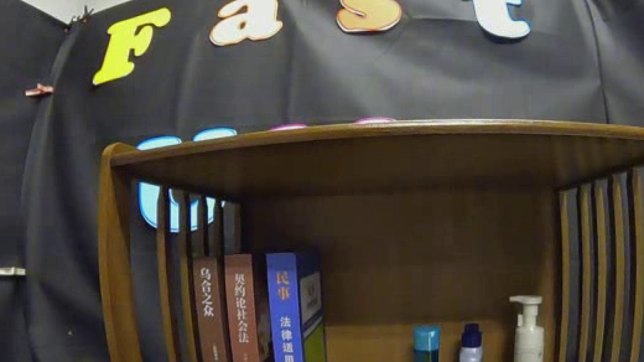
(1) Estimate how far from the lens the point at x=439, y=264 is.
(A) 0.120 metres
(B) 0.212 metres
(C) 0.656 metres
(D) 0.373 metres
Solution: C
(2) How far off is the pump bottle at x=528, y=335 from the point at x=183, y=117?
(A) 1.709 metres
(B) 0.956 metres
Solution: B
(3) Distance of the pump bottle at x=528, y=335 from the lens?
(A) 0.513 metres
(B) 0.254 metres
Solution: A
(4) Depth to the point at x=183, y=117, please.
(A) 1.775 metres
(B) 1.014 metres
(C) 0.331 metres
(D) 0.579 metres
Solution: B
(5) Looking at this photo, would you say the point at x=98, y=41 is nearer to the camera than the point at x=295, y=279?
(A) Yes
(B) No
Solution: B
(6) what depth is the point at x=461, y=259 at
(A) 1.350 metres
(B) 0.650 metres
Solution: B
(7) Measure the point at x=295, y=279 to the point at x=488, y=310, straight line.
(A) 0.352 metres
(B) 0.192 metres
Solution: A
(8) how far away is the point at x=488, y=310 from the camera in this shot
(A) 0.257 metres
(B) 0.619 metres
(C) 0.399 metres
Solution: B
